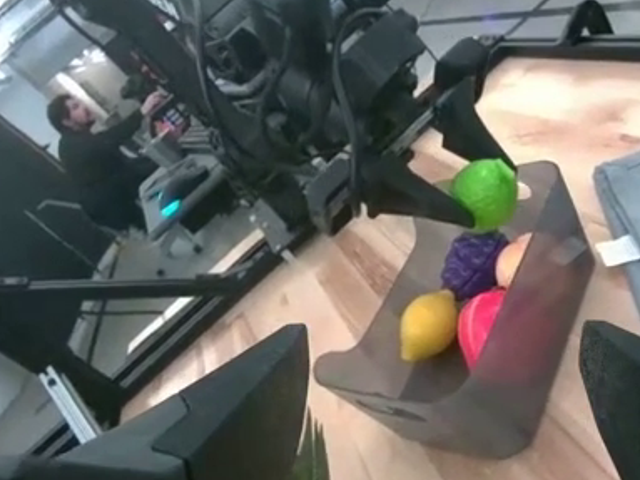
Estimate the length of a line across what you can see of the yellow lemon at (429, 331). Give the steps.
Real size: about 4.8 cm
Endpoints: (429, 293), (429, 357)
Size in pixels = 357 - 293 = 64 px
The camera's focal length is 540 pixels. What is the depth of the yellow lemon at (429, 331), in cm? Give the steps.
Distance from the camera = focal length * real size / size in pixels = 540 * 4.8 / 64 = 40.5 cm
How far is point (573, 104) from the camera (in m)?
0.575
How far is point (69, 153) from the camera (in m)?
3.433
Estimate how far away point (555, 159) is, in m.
0.525
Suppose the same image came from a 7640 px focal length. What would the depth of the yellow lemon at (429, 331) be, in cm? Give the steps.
Distance from the camera = focal length * real size / size in pixels = 7640 * 4.8 / 64 = 573.0 cm
